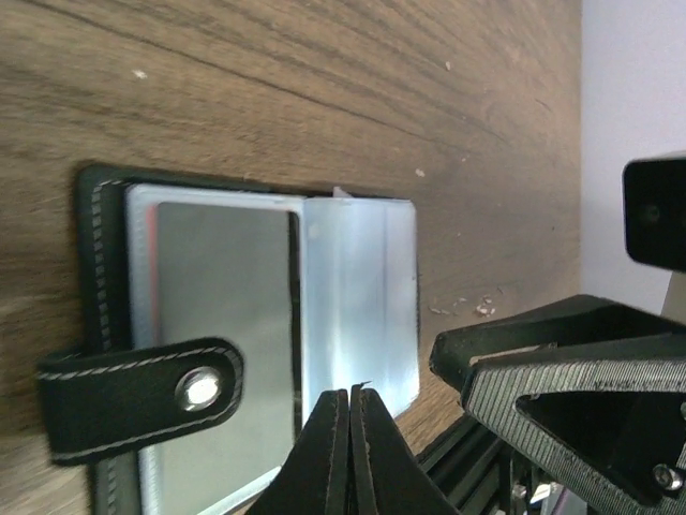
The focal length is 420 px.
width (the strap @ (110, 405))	20 mm
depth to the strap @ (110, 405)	85 mm
